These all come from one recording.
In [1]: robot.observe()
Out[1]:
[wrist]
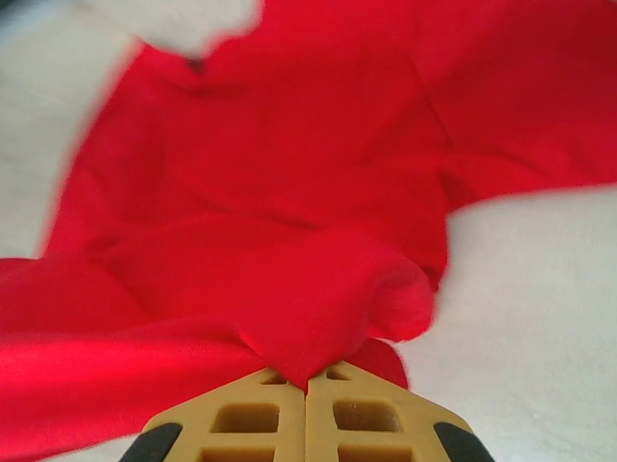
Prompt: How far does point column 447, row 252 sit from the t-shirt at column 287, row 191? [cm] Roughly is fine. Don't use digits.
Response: Fourteen centimetres

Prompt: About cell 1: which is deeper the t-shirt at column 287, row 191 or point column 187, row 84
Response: Point column 187, row 84

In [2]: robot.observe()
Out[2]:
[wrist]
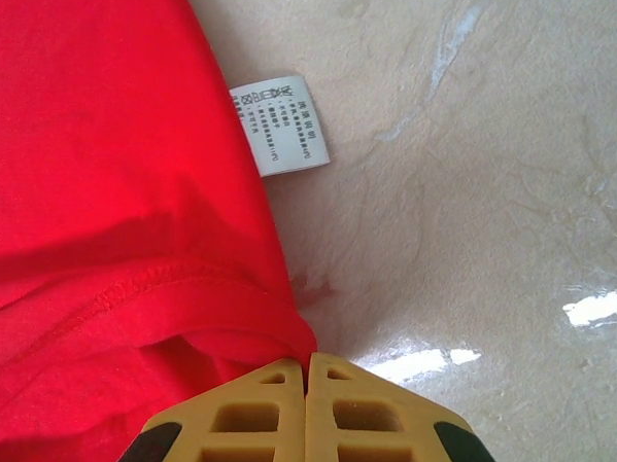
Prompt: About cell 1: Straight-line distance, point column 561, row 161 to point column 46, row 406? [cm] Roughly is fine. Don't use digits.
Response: Thirty centimetres

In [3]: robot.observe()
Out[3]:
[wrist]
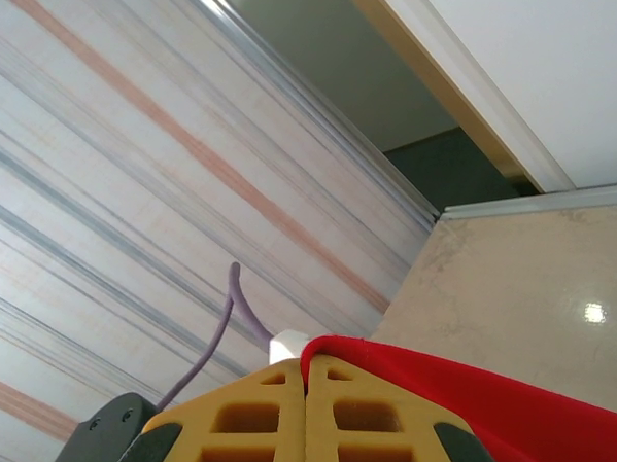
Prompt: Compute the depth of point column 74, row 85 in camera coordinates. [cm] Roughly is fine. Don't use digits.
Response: Sixty-nine centimetres

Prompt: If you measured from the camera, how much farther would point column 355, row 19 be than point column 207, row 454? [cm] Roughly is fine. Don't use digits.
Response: Two hundred fifty-six centimetres

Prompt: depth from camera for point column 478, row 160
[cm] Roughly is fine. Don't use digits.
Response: Two hundred forty-seven centimetres

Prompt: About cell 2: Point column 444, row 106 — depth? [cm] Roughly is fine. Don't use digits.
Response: Twelve centimetres

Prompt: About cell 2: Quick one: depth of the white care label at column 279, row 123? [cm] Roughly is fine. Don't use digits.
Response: Thirteen centimetres

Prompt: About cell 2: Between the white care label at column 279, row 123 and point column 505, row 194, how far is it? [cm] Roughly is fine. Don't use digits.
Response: Seven centimetres

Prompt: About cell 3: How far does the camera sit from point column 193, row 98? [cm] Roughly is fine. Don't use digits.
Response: Seventy-eight centimetres

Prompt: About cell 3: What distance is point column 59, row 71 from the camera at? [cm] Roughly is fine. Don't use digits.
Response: Sixty-eight centimetres

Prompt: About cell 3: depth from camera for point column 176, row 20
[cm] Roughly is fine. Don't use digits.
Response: Seventy-seven centimetres

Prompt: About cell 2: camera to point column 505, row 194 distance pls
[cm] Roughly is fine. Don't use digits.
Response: Twelve centimetres

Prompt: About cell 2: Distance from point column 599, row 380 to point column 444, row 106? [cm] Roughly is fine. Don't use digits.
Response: Nine centimetres

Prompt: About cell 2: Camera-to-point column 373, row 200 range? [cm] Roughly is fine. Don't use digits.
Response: Thirteen centimetres

